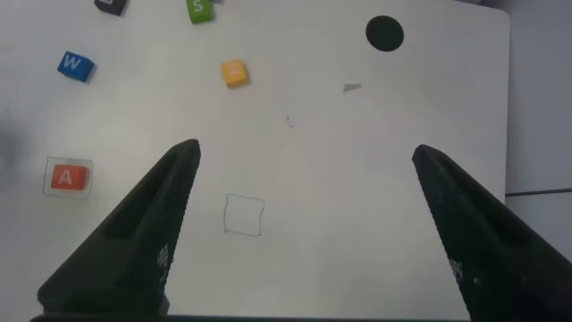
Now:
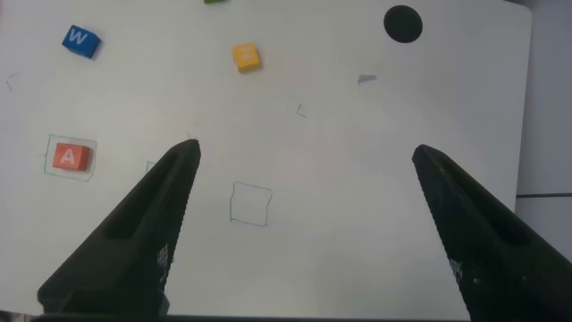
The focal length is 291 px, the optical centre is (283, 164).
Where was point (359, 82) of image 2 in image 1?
[345, 91]
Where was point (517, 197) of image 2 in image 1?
[507, 195]
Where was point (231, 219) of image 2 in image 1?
[226, 231]
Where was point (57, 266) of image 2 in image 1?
hidden
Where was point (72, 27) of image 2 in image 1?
[67, 53]
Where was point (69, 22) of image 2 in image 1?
[62, 48]
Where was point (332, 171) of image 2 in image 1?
[322, 179]
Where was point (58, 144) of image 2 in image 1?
[56, 165]
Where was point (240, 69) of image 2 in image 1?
[229, 84]
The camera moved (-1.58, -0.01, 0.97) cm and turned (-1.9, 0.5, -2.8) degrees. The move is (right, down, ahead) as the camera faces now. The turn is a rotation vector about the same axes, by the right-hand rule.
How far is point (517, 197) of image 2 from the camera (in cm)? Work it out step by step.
In image 1: (507, 195)
Lens distortion: small
With the camera's turn undone = (507, 195) rotated by (1.9, -0.5, 2.8) degrees = (501, 196)
Disparity in x = 501 - 517 = -16 px
Pixels from centre = 501 - 283 = 218 px
Depth = (focal length × move right - pixels from centre × move ahead) / disparity = (291 × (-1.58) - 218 × 0.97) / (-16) = (-459.78 - 211.46) / (-16) = -671.24 / (-16) = 42.0 cm
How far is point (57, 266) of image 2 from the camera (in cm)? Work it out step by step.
In image 1: hidden, so can't triangulate
Depth by eye ≈ 33.7 cm
